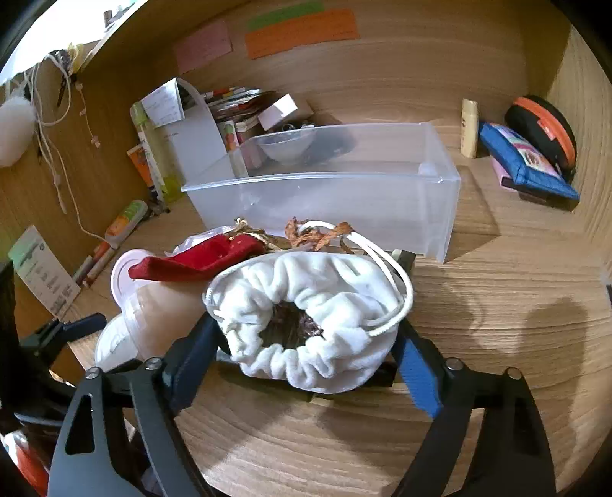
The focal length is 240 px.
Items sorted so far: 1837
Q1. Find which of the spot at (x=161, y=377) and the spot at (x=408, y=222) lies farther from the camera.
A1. The spot at (x=408, y=222)

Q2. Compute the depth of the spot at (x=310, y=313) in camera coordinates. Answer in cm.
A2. About 8.7 cm

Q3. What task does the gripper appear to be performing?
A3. Holding or moving soft items

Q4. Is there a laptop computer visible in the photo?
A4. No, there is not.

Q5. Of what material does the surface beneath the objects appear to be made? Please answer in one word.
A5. Wood

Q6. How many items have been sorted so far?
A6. A total of 1837 items have been sorted so far.

